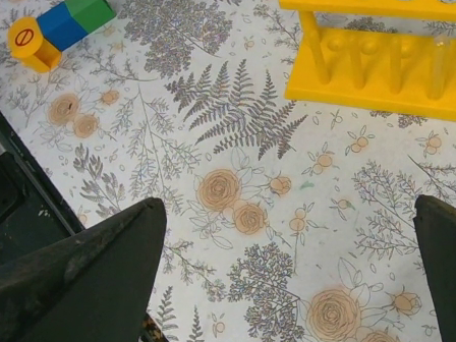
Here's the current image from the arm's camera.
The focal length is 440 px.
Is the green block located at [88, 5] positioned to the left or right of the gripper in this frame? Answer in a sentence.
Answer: From the hand's current position, the green block located at [88, 5] is to the left.
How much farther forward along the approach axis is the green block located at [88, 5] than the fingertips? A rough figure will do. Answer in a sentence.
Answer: Counting only the direction the gripper points, the green block located at [88, 5] is ahead of the jaw tips by 36 cm.
